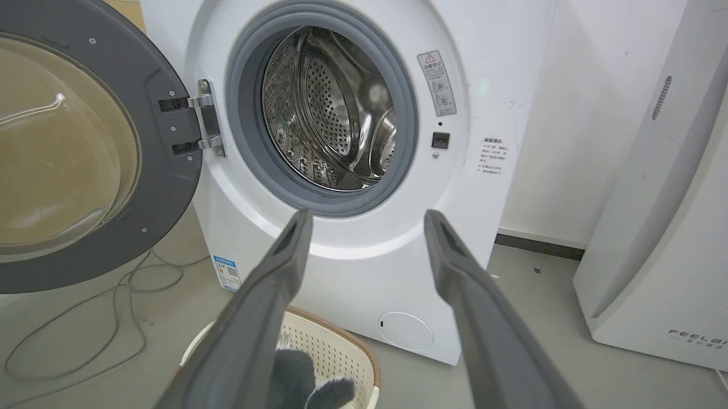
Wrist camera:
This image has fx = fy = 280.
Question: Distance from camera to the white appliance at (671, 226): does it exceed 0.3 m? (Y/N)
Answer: Y

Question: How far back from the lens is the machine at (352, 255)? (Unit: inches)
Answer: 20.4 in

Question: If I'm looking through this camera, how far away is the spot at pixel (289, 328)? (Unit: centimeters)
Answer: 53.8 cm

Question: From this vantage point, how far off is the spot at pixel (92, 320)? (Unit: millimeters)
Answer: 679 mm

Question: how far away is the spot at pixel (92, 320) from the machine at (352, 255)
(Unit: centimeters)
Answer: 71.9 cm

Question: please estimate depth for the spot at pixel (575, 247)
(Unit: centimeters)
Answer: 85.3 cm

